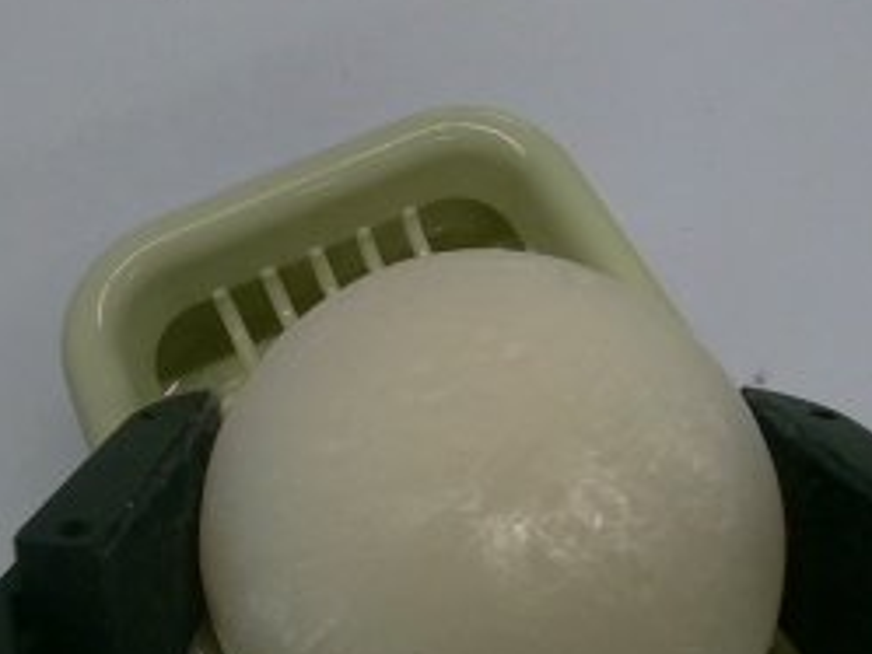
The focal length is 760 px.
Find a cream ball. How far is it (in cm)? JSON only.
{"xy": [495, 540], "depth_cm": 7.0}
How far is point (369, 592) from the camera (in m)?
0.070
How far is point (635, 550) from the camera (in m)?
0.071
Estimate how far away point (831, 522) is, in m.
0.078
